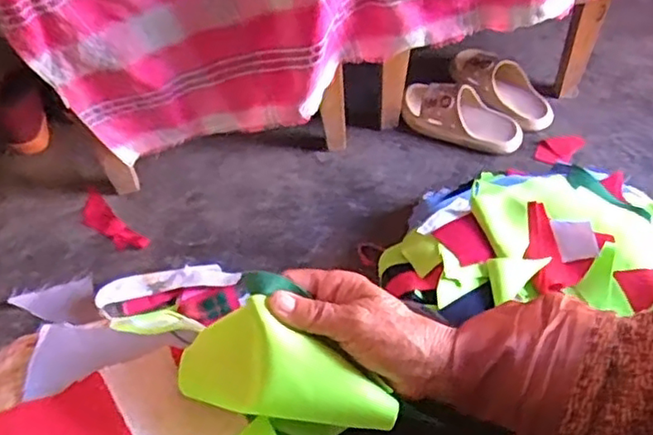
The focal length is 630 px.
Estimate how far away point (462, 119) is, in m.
1.09
